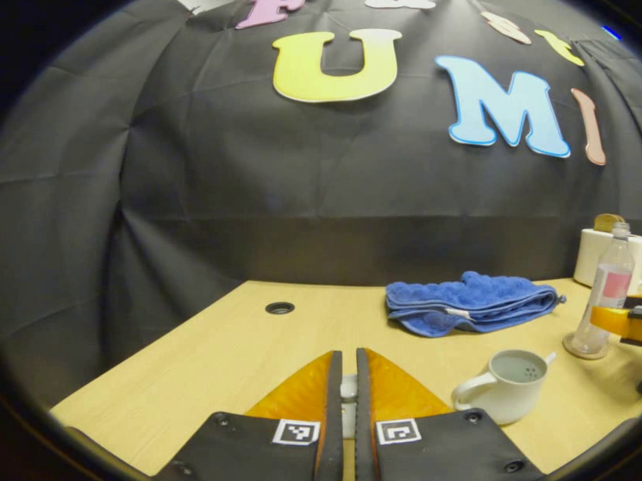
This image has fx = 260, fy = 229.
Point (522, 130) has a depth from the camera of 418 mm.
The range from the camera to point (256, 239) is 608 mm.
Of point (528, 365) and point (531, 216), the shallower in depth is point (528, 365).
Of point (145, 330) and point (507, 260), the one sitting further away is point (145, 330).
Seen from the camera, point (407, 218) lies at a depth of 527 mm.
